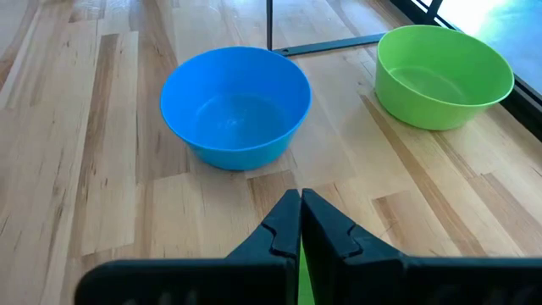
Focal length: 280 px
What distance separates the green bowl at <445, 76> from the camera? Approx. 11.8 inches
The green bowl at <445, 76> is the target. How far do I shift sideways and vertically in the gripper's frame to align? 6.9 inches right; 1.2 inches up
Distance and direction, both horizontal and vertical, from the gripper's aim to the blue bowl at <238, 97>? 1.9 inches left; 0.5 inches up
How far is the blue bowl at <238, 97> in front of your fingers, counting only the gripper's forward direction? Approx. 7.2 inches
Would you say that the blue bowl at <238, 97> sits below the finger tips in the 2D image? No
